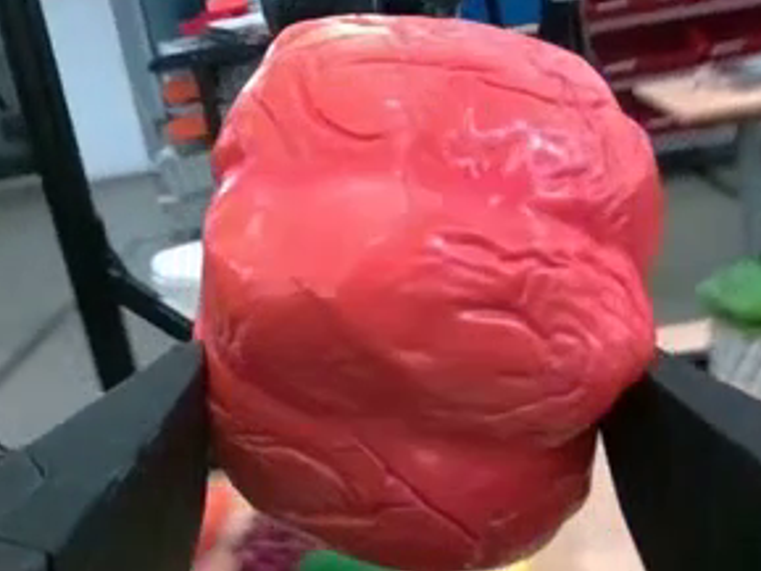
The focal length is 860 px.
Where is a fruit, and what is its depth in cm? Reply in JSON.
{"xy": [425, 322], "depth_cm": 8.3}
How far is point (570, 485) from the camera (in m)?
0.096
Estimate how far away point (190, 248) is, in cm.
267.8
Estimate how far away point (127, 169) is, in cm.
545.7
